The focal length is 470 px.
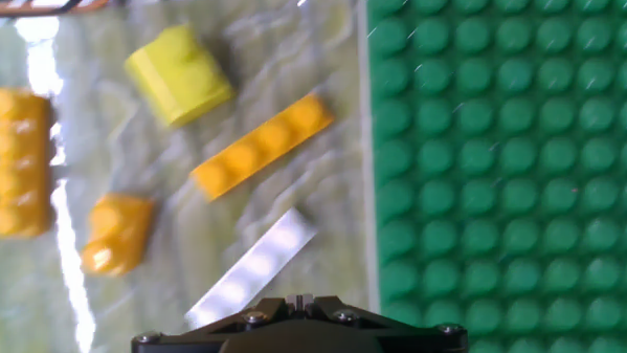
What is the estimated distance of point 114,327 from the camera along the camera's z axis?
0.427m

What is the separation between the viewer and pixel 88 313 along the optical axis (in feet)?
1.398

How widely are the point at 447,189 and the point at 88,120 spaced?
0.319m

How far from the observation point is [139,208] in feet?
1.339

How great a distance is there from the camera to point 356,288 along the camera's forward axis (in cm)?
43.7

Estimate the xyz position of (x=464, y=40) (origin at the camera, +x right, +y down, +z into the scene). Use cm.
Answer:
(12.1, -10.9, 38.0)

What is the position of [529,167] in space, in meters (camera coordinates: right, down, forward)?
(0.172, -0.008, 0.381)

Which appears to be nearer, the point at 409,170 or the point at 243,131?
the point at 409,170

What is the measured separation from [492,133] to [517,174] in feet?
0.125

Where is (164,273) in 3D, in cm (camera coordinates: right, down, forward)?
(-13.5, 8.8, 42.9)

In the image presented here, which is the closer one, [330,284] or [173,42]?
[173,42]

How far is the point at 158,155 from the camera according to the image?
42.8 cm

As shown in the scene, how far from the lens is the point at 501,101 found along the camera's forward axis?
0.382 meters

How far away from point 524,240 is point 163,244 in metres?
0.308

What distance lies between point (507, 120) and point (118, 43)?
1.118 feet

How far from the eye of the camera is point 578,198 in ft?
1.260

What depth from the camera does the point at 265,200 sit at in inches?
17.06

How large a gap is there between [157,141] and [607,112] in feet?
1.243

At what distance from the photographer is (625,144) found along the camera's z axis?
1.259ft

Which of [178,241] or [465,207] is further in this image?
[178,241]

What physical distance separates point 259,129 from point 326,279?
0.151 metres
